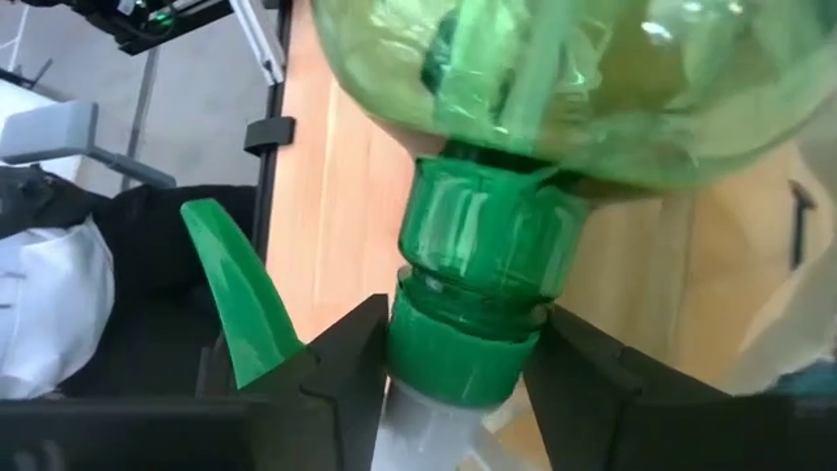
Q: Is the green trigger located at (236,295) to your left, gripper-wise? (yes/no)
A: yes
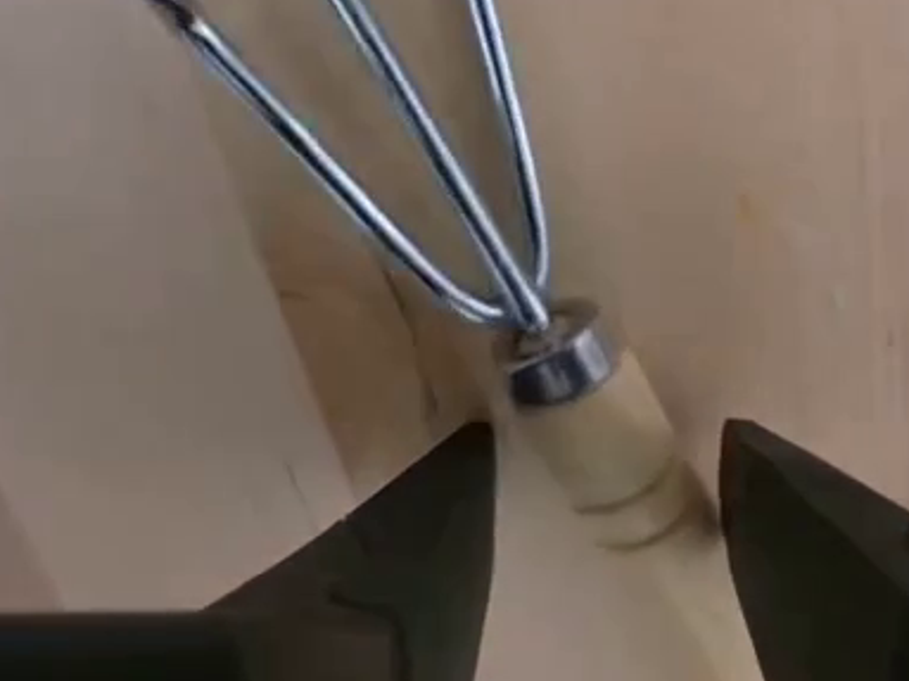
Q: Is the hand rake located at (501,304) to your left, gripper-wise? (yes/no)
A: yes
